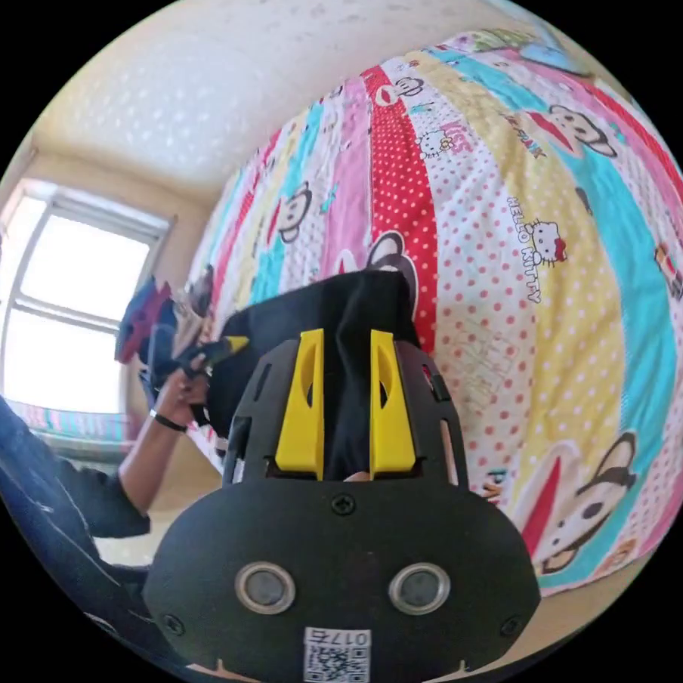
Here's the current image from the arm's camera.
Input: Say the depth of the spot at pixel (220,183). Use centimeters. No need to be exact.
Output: Maybe 104 cm.
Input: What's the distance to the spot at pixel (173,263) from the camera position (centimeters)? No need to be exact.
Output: It's about 111 cm away.
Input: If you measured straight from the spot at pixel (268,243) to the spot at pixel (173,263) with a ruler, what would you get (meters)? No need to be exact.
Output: That's roughly 1.23 m.
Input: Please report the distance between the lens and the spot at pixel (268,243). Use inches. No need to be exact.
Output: 17 in.
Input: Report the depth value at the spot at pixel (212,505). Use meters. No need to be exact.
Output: Roughly 0.04 m.
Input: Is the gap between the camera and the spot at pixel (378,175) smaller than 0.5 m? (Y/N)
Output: Y.
